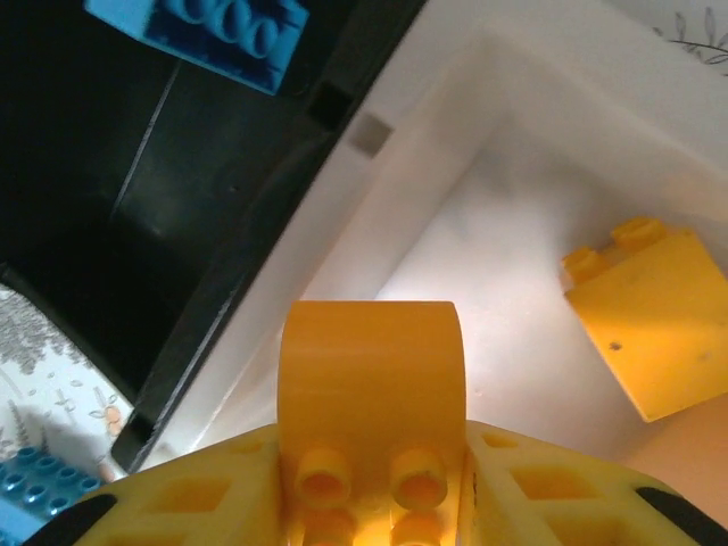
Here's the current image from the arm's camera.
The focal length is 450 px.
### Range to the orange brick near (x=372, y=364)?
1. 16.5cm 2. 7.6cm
2

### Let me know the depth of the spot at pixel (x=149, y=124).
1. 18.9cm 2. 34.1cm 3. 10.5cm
1

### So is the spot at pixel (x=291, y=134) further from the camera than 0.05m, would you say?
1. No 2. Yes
2

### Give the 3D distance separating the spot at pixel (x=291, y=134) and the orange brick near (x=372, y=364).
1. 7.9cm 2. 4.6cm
2

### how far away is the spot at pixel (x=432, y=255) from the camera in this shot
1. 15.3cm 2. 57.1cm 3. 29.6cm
1

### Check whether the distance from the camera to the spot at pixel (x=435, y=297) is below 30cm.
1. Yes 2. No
1

